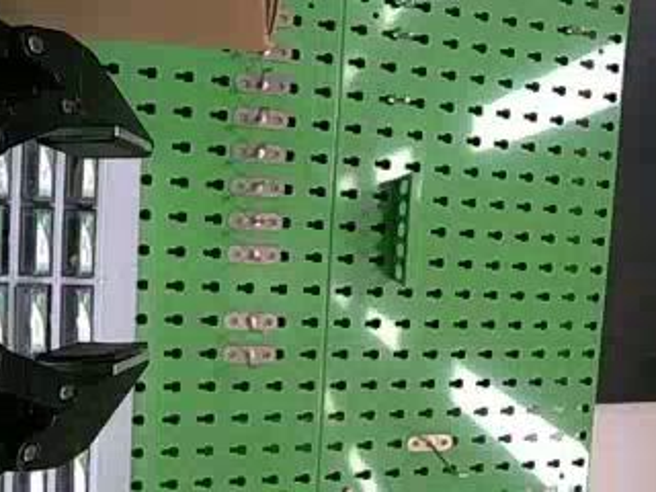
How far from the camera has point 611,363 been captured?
0.959 m

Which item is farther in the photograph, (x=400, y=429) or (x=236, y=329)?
(x=400, y=429)

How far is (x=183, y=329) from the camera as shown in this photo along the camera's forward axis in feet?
2.347

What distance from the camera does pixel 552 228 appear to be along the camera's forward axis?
0.812 meters

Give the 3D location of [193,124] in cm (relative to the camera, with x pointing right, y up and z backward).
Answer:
(-21.2, 19.3, -70.4)

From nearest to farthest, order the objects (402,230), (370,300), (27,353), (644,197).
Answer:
(27,353) < (402,230) < (370,300) < (644,197)

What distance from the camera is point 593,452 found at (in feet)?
3.238

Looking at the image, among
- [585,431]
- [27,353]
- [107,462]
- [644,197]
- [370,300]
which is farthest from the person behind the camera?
[644,197]

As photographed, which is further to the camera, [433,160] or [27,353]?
[433,160]

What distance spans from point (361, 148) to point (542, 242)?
1.248ft

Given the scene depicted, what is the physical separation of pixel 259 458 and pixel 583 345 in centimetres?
63.7

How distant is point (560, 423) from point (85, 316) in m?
0.842

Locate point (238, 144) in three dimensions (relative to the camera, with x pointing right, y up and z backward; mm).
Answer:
(-143, 164, -717)

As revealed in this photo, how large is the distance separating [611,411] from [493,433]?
38.6 cm

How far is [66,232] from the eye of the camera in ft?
1.732

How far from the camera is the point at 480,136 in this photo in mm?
780

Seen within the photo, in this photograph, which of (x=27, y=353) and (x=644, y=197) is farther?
(x=644, y=197)

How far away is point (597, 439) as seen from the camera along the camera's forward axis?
38.92 inches

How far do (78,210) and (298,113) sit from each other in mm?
362

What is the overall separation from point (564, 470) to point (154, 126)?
0.978m

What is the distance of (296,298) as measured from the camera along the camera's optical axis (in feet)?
2.433

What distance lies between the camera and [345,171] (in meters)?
0.745

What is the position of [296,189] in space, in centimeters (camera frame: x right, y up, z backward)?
(-5.2, 9.3, -73.3)
